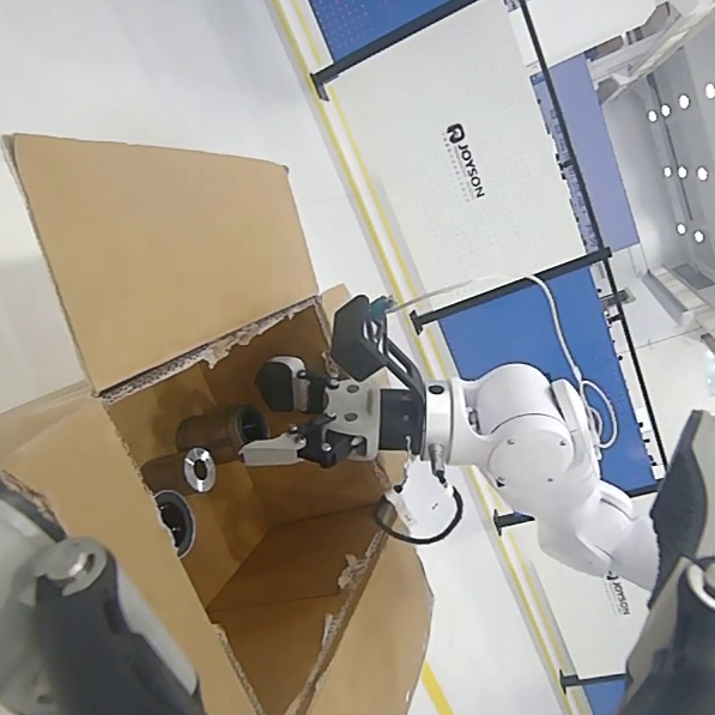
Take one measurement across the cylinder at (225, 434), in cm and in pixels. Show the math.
True size ≈ 8.6 cm
Edges: (176, 447), (266, 425)
Size in the image = √((266 - 176)² + (447 - 425)²) = 93 px
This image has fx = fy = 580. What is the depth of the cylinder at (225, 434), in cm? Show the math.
Depth = focal length · true size / size in the image = 580 · 8.6 / 93 = 53.6 cm
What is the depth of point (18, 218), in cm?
44.0
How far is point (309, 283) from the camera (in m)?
0.510
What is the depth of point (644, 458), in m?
3.377
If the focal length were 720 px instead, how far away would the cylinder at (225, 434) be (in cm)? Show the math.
Depth = focal length · true size / size in the image = 720 · 8.6 / 93 = 66.6 cm
